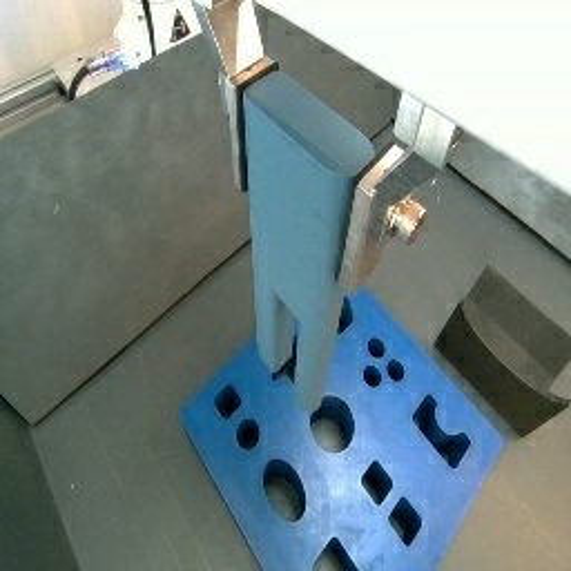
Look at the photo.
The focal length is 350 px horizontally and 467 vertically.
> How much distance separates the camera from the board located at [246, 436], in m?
Its depth is about 0.366 m.
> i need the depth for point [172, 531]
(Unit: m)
Depth: 0.344 m.
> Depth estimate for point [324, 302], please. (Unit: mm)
Maybe 158 mm.
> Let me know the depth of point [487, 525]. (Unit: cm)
Roughly 34.9 cm.
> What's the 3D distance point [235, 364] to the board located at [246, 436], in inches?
It's about 2.2 in.
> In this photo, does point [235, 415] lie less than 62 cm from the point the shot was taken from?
Yes
